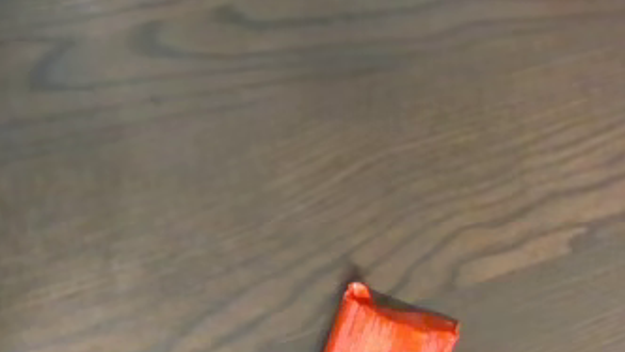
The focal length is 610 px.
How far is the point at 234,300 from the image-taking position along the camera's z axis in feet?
1.496

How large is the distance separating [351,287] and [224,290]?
9.5 cm

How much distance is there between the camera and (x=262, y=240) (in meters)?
0.473

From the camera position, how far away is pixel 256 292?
460mm

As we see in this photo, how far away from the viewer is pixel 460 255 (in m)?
0.491

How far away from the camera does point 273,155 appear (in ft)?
1.625

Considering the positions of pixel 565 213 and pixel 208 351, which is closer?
pixel 208 351

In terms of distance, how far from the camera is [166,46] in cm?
51.3

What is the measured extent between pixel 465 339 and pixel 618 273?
0.457ft

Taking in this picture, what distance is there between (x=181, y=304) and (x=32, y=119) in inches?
7.59

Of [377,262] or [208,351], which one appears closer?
[208,351]

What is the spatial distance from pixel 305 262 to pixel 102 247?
0.156 metres

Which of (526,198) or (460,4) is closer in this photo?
(526,198)

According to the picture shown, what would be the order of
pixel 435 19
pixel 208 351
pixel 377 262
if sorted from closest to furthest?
pixel 208 351
pixel 377 262
pixel 435 19

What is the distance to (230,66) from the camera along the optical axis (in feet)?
1.689

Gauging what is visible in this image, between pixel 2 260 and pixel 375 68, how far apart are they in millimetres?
338

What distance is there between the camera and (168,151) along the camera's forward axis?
0.485 metres

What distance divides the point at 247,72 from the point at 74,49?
146mm

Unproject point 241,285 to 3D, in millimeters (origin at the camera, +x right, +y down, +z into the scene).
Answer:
(-54, 83, 460)

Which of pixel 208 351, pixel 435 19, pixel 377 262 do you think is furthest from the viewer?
pixel 435 19

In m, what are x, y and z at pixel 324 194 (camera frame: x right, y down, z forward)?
(0.009, 0.015, 0.491)

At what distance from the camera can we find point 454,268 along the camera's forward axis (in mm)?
487

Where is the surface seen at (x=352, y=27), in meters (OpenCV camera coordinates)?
(0.034, -0.129, 0.541)
